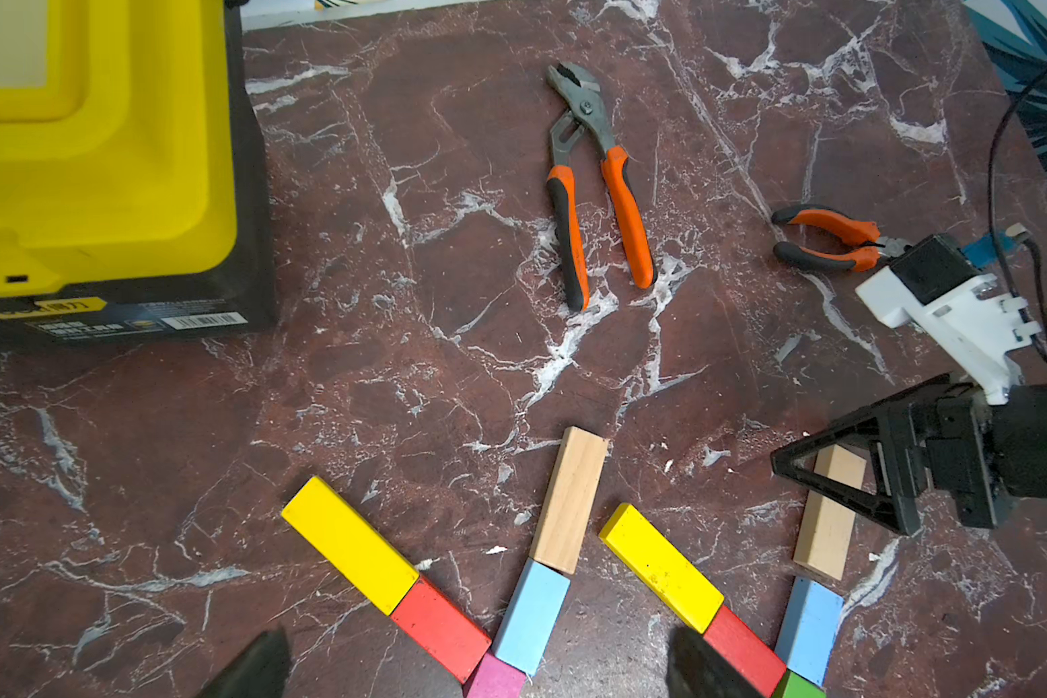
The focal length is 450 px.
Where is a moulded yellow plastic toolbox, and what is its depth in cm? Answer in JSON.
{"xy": [48, 153], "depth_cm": 13.6}
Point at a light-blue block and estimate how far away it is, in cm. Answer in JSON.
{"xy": [519, 647], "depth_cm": 28.9}
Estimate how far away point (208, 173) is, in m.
0.166
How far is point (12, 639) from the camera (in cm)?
26.3
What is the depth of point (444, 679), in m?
0.293
